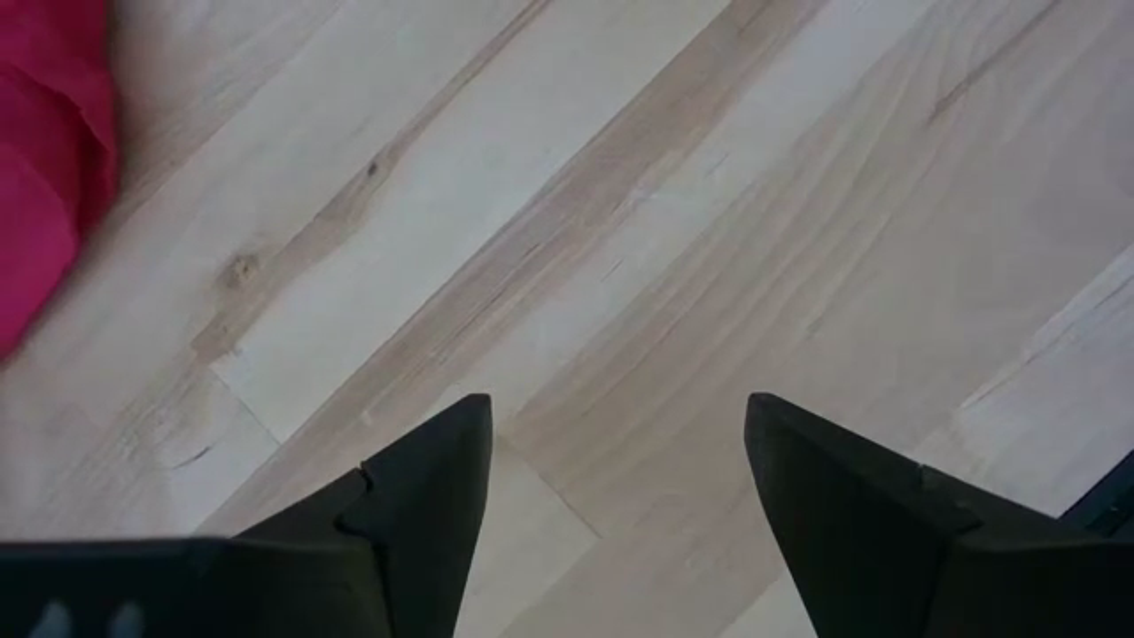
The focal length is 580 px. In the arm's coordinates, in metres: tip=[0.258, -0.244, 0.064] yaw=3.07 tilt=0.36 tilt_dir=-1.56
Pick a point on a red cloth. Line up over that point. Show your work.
Red cloth: at (57, 87)
Going straight down, the gripper lands at: (612, 386)
Error right in the picture ≈ -0.165 m
Error up in the picture ≈ 0.091 m
Picture right, in the arm's axes = (cos(yaw), sin(yaw)) = (cos(3.07), sin(3.07)) = (-0.997, 0.072)
Picture up, in the arm's axes = (-sin(yaw), cos(yaw)) = (-0.072, -0.997)
Move = error right × picture right + error up × picture up = -0.165 × (-0.997, 0.072) + 0.091 × (-0.072, -0.997) = (0.158, -0.103) m
New position = tip + move = (0.258, -0.244) + (0.158, -0.103) = (0.416, -0.347) m
Distance to move = √(0.158² + (-0.103)²) = 0.189 m
Lined up already (within 0.02 m)? 0.189 ≥ 0.02, so no
